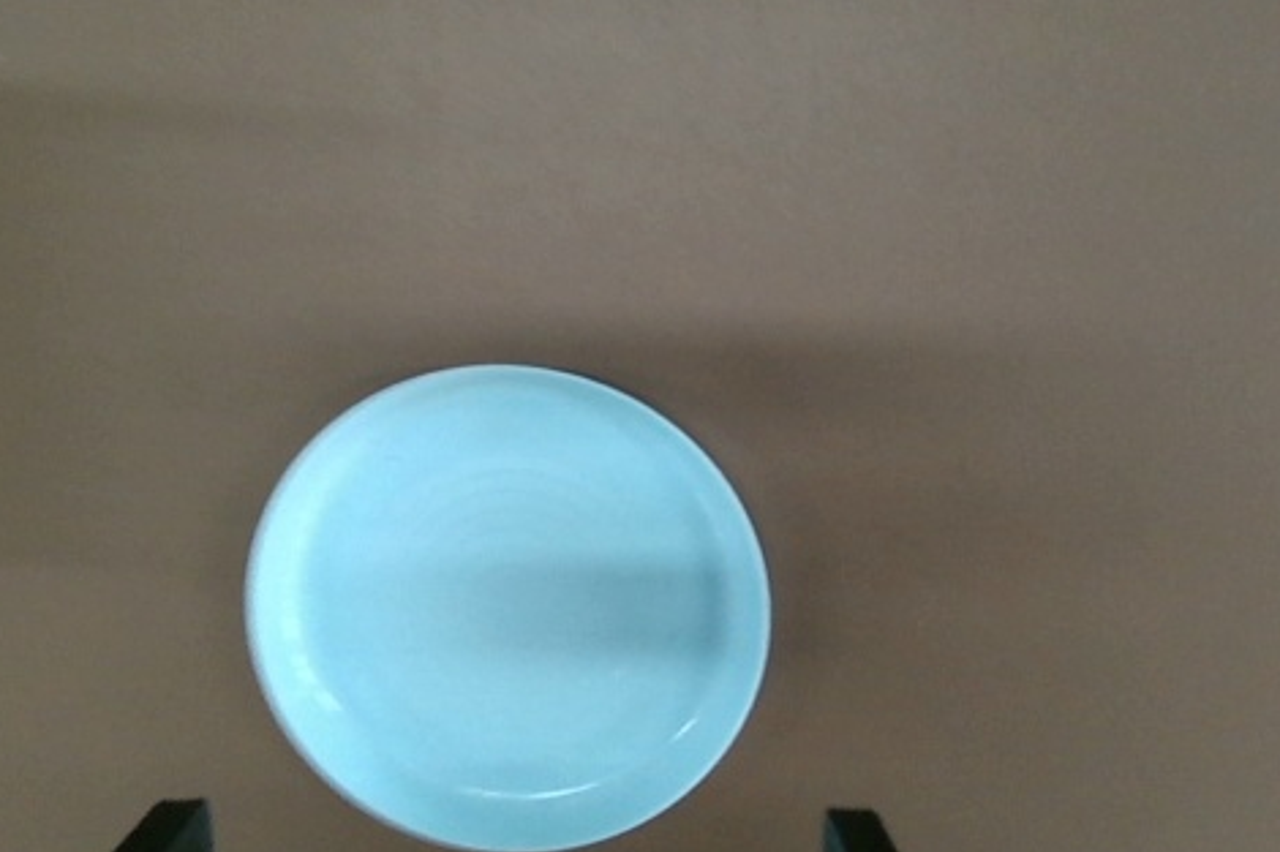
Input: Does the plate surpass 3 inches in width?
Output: yes
